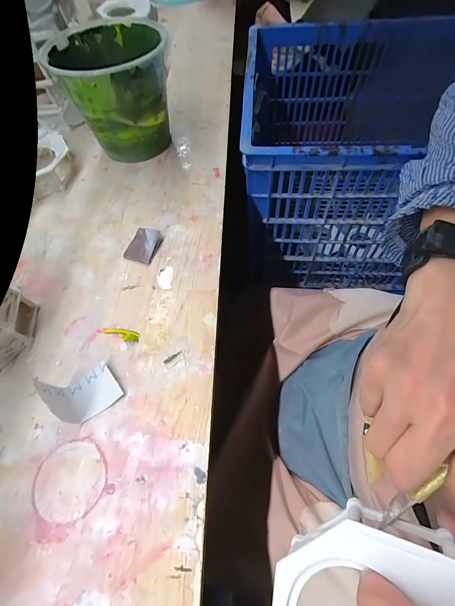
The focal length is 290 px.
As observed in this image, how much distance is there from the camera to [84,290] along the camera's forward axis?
361 mm

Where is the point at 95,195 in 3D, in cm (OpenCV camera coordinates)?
(-20.3, -16.4, 44.9)

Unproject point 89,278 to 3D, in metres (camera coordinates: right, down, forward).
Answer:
(-0.175, -0.032, 0.370)

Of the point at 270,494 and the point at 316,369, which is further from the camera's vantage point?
the point at 316,369

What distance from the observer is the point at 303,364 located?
467 mm

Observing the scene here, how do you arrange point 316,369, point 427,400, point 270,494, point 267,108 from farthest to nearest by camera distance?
point 267,108
point 316,369
point 270,494
point 427,400

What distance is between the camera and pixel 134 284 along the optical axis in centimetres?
36.2

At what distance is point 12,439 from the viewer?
0.924ft

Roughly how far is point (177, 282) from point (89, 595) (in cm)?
28.7

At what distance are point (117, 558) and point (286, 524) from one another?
0.20 m

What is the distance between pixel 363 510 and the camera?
175mm

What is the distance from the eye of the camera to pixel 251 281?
0.76m

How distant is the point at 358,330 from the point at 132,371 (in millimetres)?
324

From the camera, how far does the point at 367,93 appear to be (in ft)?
2.57

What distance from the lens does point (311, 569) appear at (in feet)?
0.52

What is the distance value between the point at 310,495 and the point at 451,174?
0.37m

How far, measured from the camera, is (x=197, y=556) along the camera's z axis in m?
0.23

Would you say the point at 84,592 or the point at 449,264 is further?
the point at 84,592

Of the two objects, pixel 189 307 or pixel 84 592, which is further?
pixel 189 307

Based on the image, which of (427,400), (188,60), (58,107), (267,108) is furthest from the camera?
(267,108)

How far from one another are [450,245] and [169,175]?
39.4 cm

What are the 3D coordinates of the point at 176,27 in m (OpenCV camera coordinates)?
(-0.118, -0.636, 0.675)

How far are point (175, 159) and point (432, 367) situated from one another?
1.521ft
